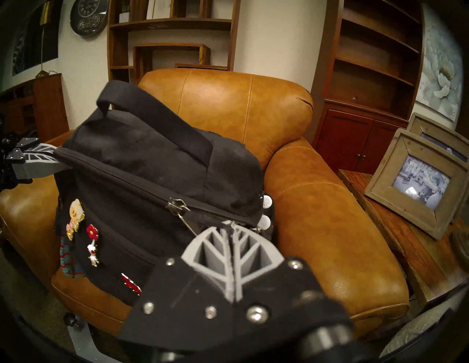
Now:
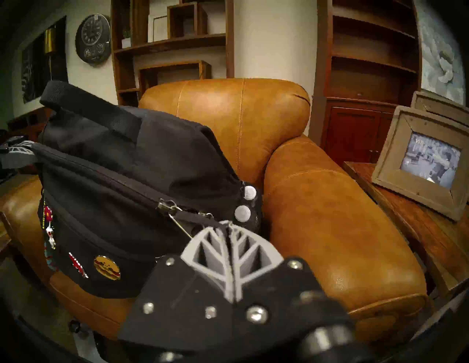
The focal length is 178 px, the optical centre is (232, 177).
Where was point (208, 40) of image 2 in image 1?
[211, 24]
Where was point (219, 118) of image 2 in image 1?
[225, 115]
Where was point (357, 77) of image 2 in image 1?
[355, 81]
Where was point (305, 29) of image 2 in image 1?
[311, 26]
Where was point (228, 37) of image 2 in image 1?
[233, 24]
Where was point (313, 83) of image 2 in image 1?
[312, 81]
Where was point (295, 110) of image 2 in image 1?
[300, 114]
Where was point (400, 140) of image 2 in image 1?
[396, 160]
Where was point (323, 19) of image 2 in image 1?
[332, 21]
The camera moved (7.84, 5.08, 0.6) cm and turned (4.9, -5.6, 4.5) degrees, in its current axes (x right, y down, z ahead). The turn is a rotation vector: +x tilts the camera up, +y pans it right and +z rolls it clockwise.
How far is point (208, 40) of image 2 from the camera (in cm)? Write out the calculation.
In image 1: (211, 24)
Lens distortion: too large to triangulate
Depth ~ 135.8 cm
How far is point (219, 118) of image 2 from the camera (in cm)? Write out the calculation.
In image 1: (225, 115)
Lens distortion: small
Corrected for the turn = (225, 115) rotated by (-4.9, 5.6, -4.5) degrees = (238, 132)
Disparity in x = 238 - 219 = 19 px
Pixels from centre = 238 - 232 = 6 px
Depth = (focal length * move right - pixels from centre * move ahead) / disparity = (178 * 7.84 - 6 * 0.6) / 19 = (1395.52 - 3.6) / 19 = 1391.92 / 19 = 73.3 cm
